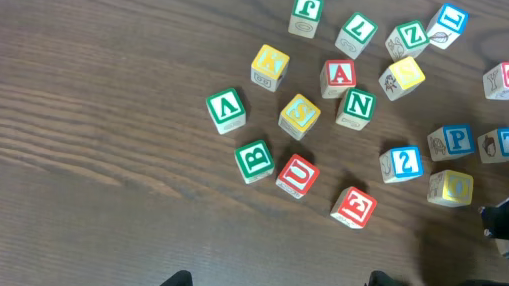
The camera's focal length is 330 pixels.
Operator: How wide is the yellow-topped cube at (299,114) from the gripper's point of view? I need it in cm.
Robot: 3.8 cm
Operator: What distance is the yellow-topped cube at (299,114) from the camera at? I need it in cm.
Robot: 31.9 cm
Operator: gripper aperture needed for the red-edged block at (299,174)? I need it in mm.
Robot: 29 mm
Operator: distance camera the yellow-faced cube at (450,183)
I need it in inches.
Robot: 12.5 in
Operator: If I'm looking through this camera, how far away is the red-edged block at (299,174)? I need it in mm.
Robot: 307 mm
